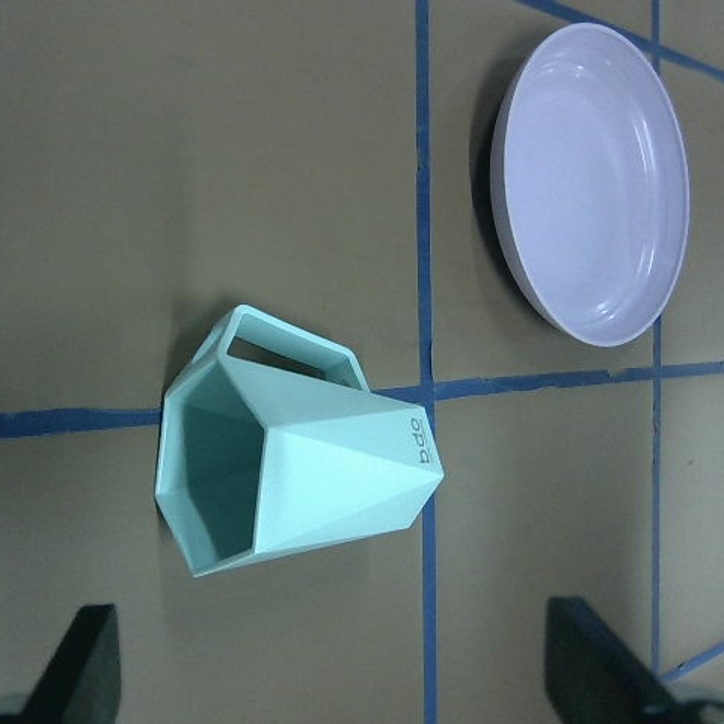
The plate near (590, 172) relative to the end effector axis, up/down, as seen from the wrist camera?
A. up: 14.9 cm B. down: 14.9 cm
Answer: A.
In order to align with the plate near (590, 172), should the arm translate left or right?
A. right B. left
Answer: A.
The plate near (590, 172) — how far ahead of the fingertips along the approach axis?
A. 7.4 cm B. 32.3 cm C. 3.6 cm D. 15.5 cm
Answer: B.
